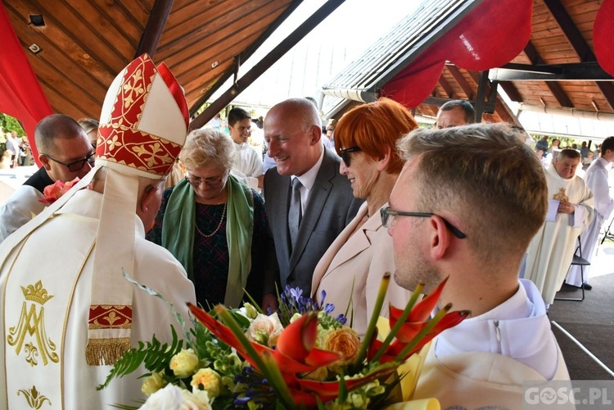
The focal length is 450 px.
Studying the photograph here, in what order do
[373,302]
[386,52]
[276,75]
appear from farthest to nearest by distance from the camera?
[276,75] > [386,52] > [373,302]

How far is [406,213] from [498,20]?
5100mm

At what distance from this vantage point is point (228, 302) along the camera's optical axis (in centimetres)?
239

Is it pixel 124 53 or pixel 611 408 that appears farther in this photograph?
pixel 124 53

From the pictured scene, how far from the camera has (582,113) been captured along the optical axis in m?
8.62

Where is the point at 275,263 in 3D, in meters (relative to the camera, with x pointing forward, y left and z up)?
(2.66, 0.19, -0.34)

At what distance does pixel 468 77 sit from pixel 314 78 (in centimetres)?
590

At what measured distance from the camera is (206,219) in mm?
2484

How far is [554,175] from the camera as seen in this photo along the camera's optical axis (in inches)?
230

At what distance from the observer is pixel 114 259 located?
126 centimetres

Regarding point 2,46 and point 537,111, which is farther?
point 537,111

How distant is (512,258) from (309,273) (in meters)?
1.54

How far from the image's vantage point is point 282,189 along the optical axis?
8.98 ft

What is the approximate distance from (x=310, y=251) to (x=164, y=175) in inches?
44.6

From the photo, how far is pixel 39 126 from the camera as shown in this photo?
8.25ft

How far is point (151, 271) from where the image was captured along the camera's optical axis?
53.4 inches

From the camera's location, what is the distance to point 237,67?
628cm

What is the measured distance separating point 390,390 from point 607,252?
10.6 metres

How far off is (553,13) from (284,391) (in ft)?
26.4

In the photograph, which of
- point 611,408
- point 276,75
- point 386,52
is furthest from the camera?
point 276,75

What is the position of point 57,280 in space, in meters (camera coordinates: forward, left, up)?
(1.28, 0.70, -0.21)

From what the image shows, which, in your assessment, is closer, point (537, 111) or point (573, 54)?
point (573, 54)

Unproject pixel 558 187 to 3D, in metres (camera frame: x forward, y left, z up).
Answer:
(5.77, -3.21, 0.22)
